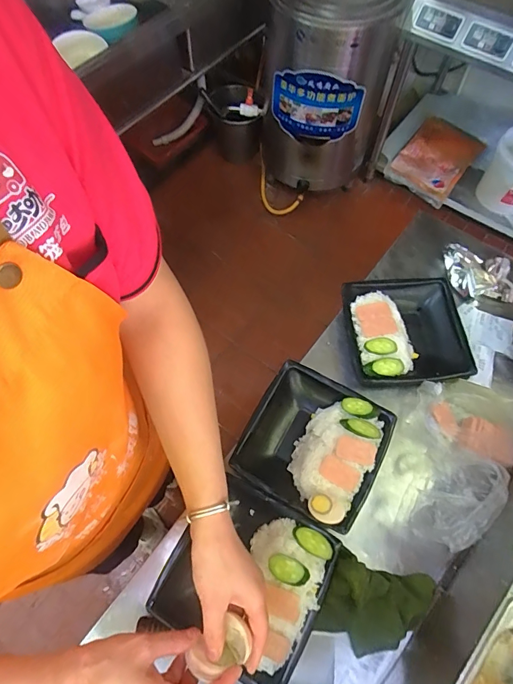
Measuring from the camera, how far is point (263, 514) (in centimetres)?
61.2

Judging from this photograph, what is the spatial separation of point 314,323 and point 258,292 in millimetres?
326

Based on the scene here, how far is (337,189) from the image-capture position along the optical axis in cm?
191.6

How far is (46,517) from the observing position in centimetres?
28.0

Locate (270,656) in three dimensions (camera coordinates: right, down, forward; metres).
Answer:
(0.018, 0.403, 0.516)

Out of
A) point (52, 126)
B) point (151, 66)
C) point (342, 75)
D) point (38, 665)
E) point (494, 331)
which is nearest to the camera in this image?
point (52, 126)

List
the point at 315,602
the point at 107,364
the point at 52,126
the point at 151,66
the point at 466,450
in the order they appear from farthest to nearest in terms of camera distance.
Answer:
the point at 151,66 → the point at 466,450 → the point at 315,602 → the point at 107,364 → the point at 52,126

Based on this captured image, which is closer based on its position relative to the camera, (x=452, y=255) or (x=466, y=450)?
(x=466, y=450)

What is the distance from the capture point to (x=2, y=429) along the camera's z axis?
0.746 ft

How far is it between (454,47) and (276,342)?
3.915 feet

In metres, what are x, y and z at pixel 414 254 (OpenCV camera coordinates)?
(0.334, -0.185, 0.851)

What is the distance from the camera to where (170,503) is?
132.7cm

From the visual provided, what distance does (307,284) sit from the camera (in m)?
1.734

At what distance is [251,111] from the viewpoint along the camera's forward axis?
5.428 ft

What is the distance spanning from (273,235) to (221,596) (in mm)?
1674

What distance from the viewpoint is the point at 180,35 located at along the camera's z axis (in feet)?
4.412

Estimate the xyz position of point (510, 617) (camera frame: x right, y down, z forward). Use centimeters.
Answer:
(27.4, 29.7, 43.5)

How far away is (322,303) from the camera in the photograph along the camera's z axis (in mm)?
1659

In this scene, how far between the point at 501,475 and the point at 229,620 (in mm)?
431

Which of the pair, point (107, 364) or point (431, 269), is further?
point (431, 269)

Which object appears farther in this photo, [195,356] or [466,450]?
[466,450]

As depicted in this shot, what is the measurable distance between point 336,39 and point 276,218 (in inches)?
30.11

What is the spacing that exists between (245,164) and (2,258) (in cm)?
186.1
